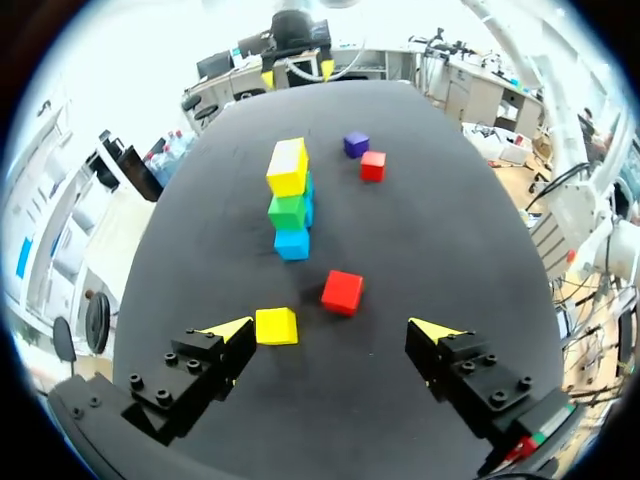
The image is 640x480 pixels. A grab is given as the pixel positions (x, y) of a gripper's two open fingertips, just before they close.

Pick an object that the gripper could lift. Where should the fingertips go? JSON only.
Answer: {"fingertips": [[355, 169], [390, 173]]}

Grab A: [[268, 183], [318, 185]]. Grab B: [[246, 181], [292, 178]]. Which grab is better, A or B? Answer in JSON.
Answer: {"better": "A", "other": "finger_hits_object"}

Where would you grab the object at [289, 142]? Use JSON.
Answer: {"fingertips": [[267, 191], [315, 189]]}

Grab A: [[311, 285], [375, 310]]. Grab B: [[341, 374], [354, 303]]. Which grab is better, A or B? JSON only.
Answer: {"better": "A", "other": "finger_hits_object"}

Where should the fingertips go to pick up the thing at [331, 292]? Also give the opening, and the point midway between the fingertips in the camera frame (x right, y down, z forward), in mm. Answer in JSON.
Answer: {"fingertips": [[317, 290], [369, 303]], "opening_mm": 53, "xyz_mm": [13, 50, 199]}

